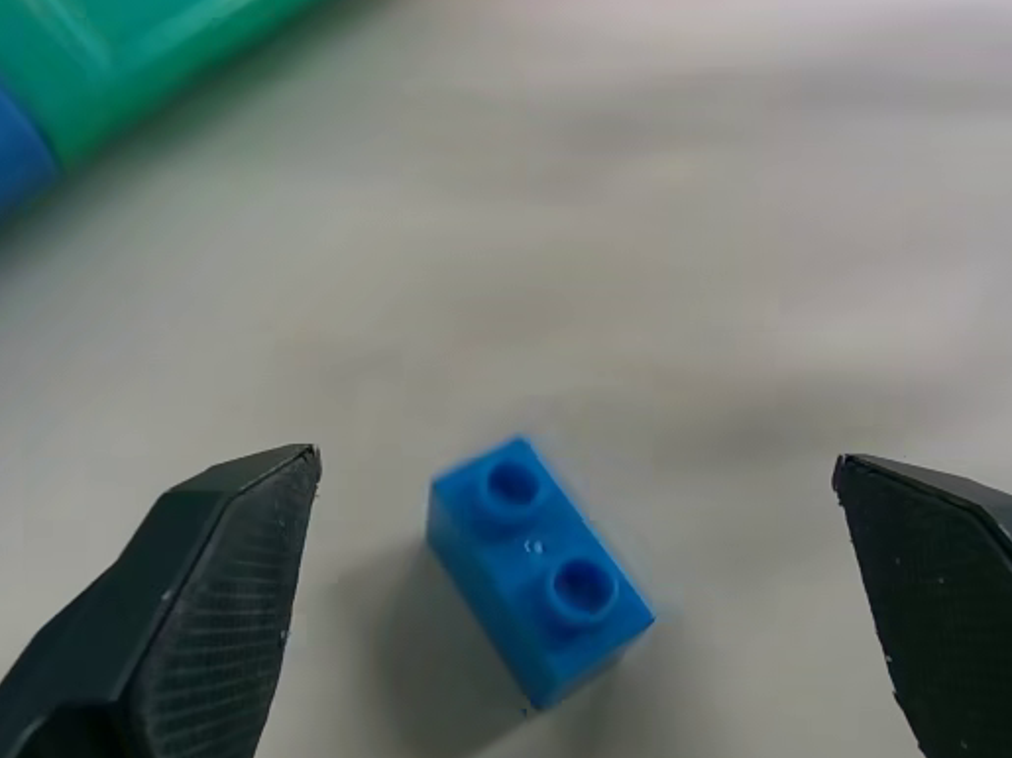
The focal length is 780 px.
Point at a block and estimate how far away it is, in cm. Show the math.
Location: (539, 572)
Opposite edges: (466, 462), (599, 668)
Size in the image = sqrt((599 - 466)**2 + (668 - 462)**2) = 245 px
Physical size ~ 3.5 cm
Distance = focal length * physical size / size in the image = 780 * 3.5 / 245 = 11.1 cm
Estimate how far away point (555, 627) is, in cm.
10.8
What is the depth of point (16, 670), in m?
0.06
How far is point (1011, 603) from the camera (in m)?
0.07
